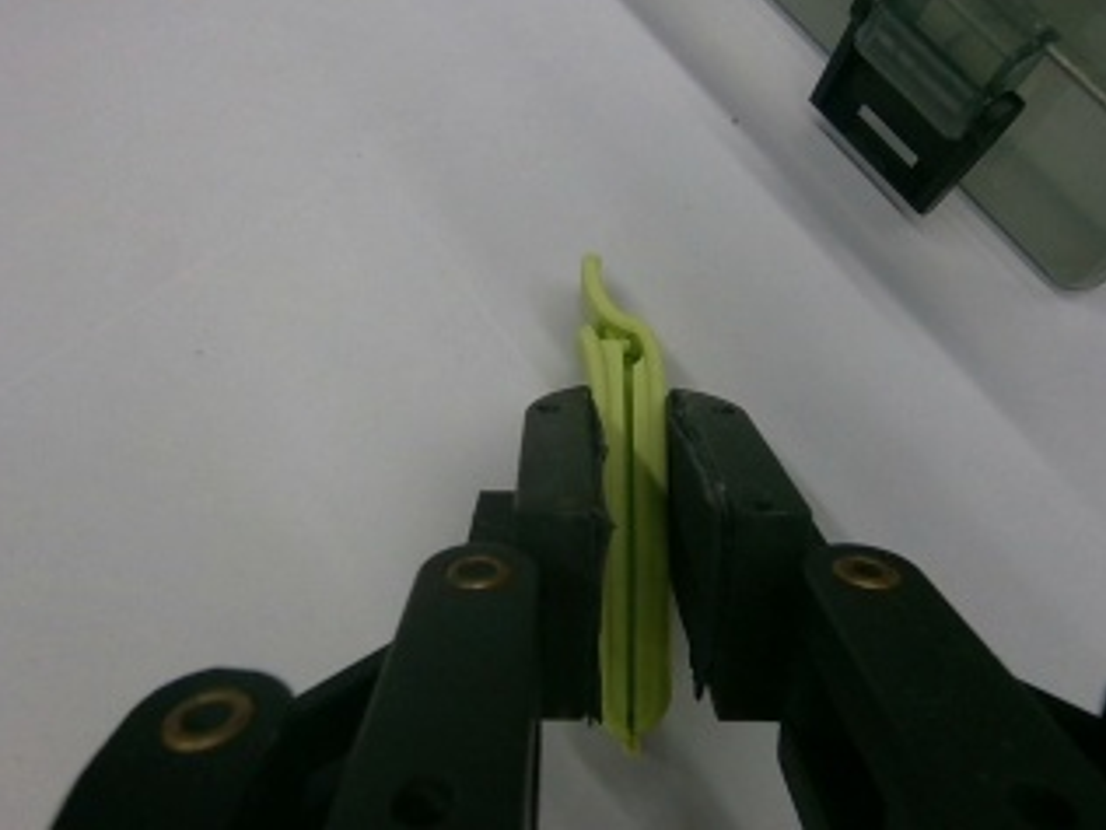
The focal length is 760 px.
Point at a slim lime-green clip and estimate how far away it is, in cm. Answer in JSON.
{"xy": [614, 341], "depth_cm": 9.0}
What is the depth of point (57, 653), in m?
0.11
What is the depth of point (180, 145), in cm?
13.2
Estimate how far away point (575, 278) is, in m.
0.12
